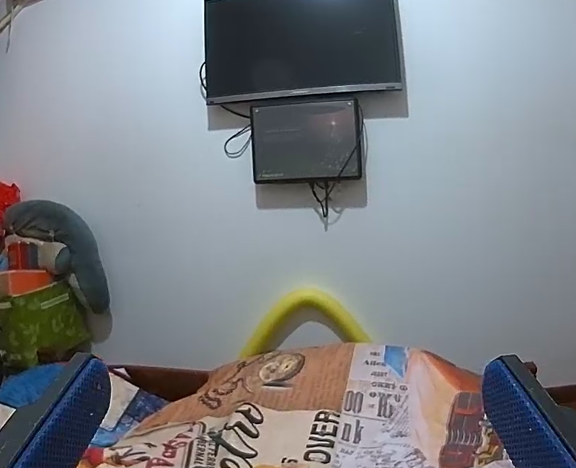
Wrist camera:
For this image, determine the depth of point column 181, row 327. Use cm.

Around 180.9cm.

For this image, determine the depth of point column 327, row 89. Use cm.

Around 152.2cm.

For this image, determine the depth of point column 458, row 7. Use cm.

Around 146.0cm.

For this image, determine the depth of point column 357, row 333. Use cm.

Around 165.9cm.

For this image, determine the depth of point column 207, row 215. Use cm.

Around 173.5cm.

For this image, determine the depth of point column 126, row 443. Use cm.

Around 70.8cm.

